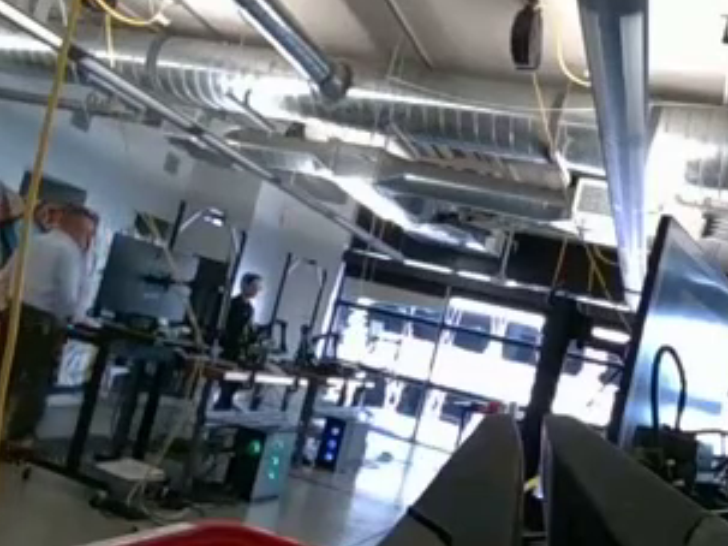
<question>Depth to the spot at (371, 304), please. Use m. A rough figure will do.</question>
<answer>~5.5 meters</answer>
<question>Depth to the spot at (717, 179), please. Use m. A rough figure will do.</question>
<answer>~4.0 meters</answer>
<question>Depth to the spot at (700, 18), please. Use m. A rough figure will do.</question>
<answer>~3.3 meters</answer>
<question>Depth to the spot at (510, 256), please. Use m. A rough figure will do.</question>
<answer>~5.5 meters</answer>
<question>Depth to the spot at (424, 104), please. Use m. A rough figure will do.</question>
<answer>~4.5 meters</answer>
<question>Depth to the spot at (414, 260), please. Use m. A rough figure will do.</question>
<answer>~5.6 meters</answer>
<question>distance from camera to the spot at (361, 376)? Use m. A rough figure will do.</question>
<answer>~5.3 meters</answer>
